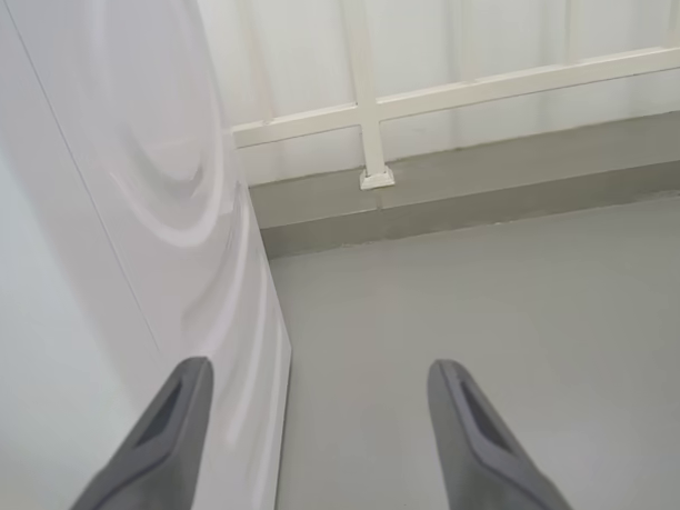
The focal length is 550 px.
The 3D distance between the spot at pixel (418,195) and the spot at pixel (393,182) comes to 9 centimeters.
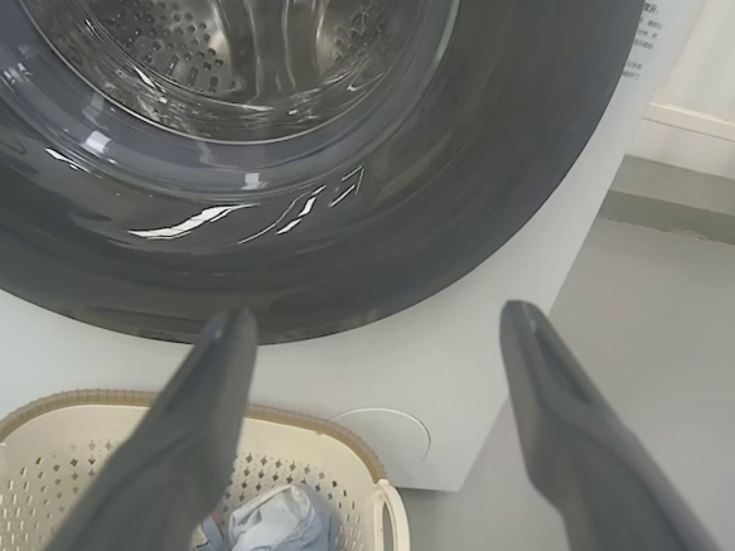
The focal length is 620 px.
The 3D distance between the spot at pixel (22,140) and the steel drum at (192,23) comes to 13 centimeters.
